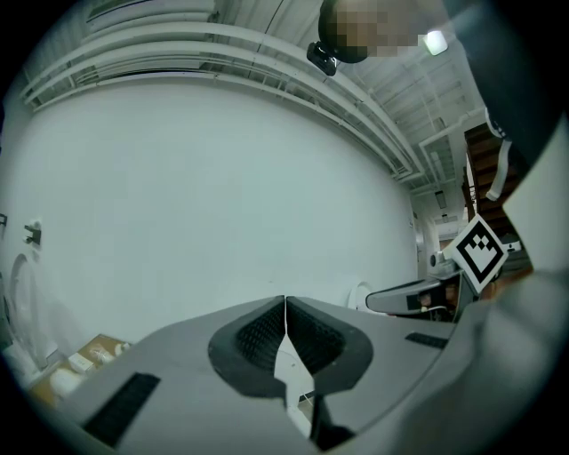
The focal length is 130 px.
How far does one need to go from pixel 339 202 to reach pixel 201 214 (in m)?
0.960

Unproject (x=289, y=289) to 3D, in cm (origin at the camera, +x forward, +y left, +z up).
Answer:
(72.7, -3.2, -34.6)

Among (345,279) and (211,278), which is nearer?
(211,278)

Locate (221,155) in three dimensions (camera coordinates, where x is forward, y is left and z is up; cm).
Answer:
(68.7, 36.4, 43.5)

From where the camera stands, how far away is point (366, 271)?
103.7 centimetres

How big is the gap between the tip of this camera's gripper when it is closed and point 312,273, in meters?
0.752

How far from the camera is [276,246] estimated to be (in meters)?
0.738

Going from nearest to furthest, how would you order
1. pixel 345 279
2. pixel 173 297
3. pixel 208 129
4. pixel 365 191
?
pixel 173 297
pixel 208 129
pixel 345 279
pixel 365 191

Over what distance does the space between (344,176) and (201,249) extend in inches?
48.63

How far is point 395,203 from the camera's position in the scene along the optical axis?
5.094 ft

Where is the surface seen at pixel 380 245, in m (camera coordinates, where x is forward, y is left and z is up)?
(1.189, -0.981, -0.172)

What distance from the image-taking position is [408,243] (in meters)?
1.593

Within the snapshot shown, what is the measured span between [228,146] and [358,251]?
1.229 metres

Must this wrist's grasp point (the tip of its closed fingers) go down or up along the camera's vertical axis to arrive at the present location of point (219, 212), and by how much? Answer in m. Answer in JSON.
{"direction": "up", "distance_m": 0.136}

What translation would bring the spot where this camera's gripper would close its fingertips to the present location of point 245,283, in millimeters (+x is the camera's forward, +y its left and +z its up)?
(527, 200, -221)

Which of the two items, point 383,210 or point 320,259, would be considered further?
point 383,210

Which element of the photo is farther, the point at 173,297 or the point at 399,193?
the point at 399,193

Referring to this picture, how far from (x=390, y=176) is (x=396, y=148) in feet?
1.729

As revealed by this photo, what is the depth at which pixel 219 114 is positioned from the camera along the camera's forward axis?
0.714 metres

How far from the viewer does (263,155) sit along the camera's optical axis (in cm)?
80.5

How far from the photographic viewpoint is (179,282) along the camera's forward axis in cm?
50.7

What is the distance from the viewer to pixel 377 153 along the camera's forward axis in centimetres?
142.3

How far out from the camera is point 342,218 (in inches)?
39.45

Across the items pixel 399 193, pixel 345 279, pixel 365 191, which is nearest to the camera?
pixel 345 279

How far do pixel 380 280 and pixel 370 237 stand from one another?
465 millimetres

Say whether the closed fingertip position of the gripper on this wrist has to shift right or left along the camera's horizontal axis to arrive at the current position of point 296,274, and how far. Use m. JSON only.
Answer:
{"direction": "right", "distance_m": 0.067}

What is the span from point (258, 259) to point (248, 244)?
94 millimetres
